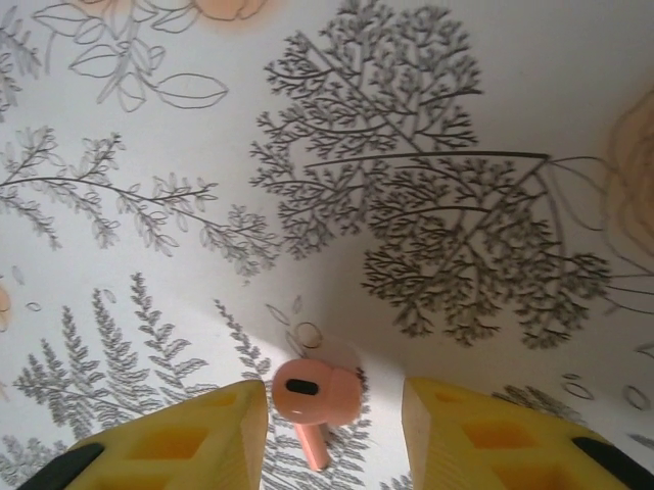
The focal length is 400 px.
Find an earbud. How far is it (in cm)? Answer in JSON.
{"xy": [314, 393], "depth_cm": 9.8}
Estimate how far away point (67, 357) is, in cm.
14.1
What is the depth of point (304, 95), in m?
0.09
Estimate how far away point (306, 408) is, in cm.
9.8
